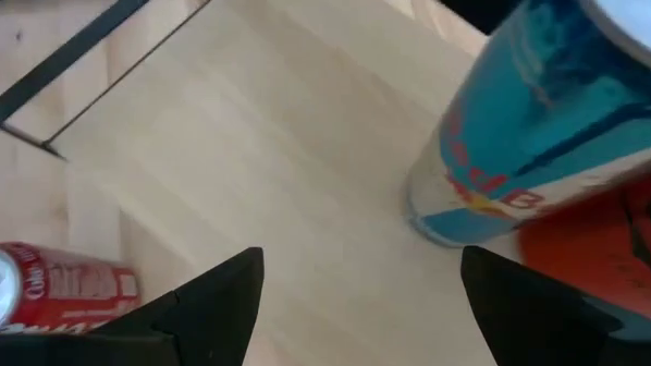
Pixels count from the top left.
Could a small leftward step, from the camera's view, help line the gripper up with the can at 61,292?
A: no
B: yes
Answer:
B: yes
To pan the camera from the silver lid at 642,23 toward the can at 61,292, which way should it not turn, right or left?
A: right
B: left
Answer:
A: right
If the camera moved only as far as the silver lid at 642,23 is away, would it still fall short of the can at 61,292?
A: yes
B: no
Answer:
A: yes
Would `dist(the can at 61,292) < dist(the silver lid at 642,23)` evaluate to true, with dist measured from the camera?
A: no
B: yes
Answer:
A: no
